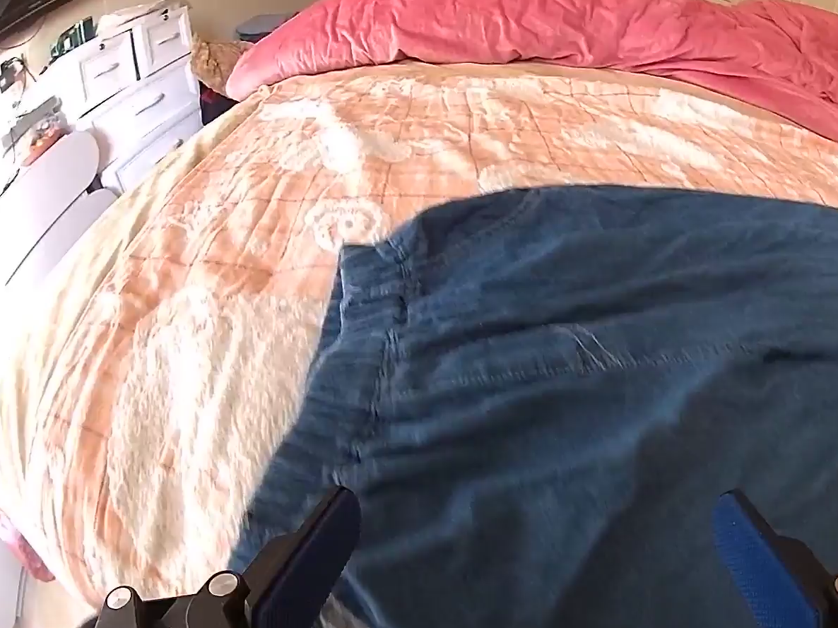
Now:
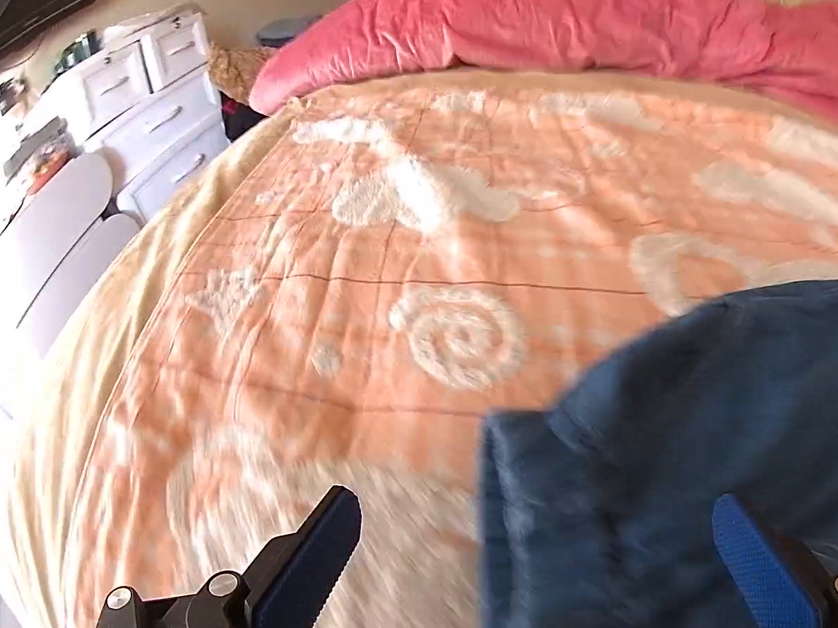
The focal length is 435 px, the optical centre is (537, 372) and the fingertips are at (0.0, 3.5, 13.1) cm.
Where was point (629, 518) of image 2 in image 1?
[415, 298]
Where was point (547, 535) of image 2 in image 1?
[357, 306]
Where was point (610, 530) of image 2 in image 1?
[401, 305]
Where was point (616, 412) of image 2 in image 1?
[418, 240]
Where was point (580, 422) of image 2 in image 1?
[393, 244]
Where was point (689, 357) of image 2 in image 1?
[486, 219]
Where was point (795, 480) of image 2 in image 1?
[555, 288]
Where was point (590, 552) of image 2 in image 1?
[385, 314]
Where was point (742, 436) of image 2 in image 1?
[514, 262]
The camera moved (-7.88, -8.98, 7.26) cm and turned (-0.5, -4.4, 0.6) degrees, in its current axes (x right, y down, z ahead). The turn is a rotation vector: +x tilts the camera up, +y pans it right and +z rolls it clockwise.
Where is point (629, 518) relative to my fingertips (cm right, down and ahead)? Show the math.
In image 1: (415, 298)
Lens distortion: small
Without the rotation = (415, 298) rotated by (0.5, 4.4, -0.6) degrees = (449, 297)
Disparity in y = 297 - 518 = -221 px
Pixels from centre = 297 - 372 = -75 px
Depth = (focal length * move down - pixels from centre * move ahead) / disparity = (435 * (-8.98) - (-75) * 7.26) / (-221) = (-3906.3 - (-544.5)) / (-221) = -3361.8 / (-221) = 15.2 cm
Right of the camera: about 3.4 cm
Down from the camera: about 5.4 cm
From the fingertips = (right, down, depth) - fingertips = (3.4, 5.4, 15.2) - (0.0, 3.5, 13.1) = (3.4, 1.9, 2.1) cm
Would the fingertips close on that exact spot? no
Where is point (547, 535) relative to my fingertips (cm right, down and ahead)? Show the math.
In image 1: (357, 306)
Lens distortion: small
Without the rotation = (357, 306) rotated by (0.5, 4.4, -0.6) degrees = (394, 306)
Disparity in y = 306 - 535 = -229 px
Pixels from centre = 306 - 372 = -66 px
Depth = (focal length * move down - pixels from centre * move ahead) / disparity = (435 * (-8.98) - (-66) * 7.26) / (-229) = (-3906.3 - (-479.16)) / (-229) = -3427.14 / (-229) = 15.0 cm
Right of the camera: about 0.4 cm
Down from the camera: about 5.9 cm
From the fingertips = (right, down, depth) - fingertips = (0.4, 5.9, 15.0) - (0.0, 3.5, 13.1) = (0.4, 2.4, 1.9) cm
Would the fingertips close on that exact spot? no
